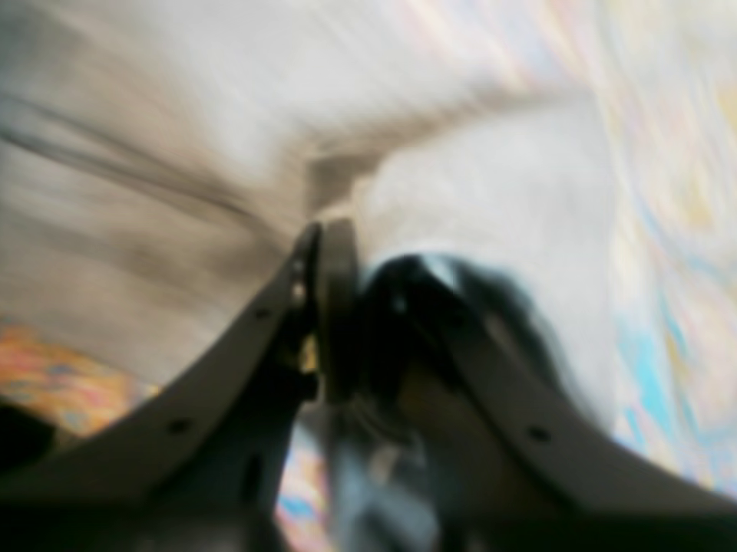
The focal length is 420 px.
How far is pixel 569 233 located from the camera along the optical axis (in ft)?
0.64

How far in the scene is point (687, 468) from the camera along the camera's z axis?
24.1 centimetres

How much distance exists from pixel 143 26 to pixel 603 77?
0.724ft

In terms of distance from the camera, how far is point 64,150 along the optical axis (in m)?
0.20

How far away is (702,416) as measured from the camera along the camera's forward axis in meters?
0.24

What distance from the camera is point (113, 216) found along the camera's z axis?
0.20 m

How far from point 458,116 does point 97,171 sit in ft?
0.57

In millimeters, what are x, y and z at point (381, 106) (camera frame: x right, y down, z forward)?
(5, -75, 186)

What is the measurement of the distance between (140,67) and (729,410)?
0.36 meters

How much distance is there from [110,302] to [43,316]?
0.118 feet

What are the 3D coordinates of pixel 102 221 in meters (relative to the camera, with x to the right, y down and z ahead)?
(-0.132, -0.027, 0.204)

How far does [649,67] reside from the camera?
208 mm

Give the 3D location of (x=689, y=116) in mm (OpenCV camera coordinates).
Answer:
(159, -79, 213)

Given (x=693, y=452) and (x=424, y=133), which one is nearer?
(x=424, y=133)

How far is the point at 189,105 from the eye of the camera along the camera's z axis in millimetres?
198

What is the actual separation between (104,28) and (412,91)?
0.15 meters

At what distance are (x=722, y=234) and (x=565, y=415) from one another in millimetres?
226

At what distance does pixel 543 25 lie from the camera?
203 millimetres

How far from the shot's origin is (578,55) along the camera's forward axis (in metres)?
0.20
